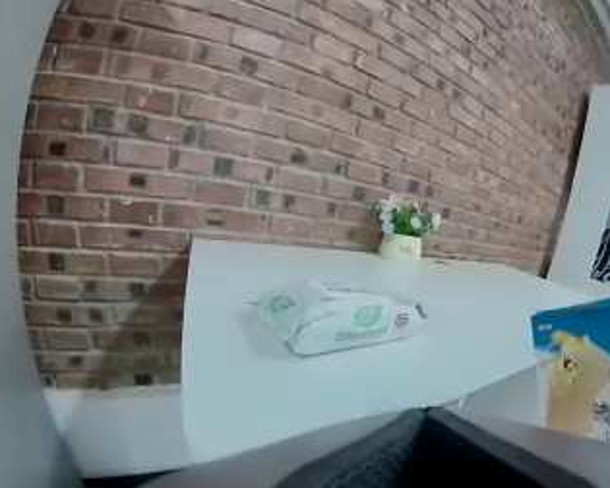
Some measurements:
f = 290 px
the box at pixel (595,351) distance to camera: 10.8 centimeters
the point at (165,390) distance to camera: 75.1 centimeters
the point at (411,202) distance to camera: 83.2 centimeters
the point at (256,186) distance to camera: 73.7 centimeters
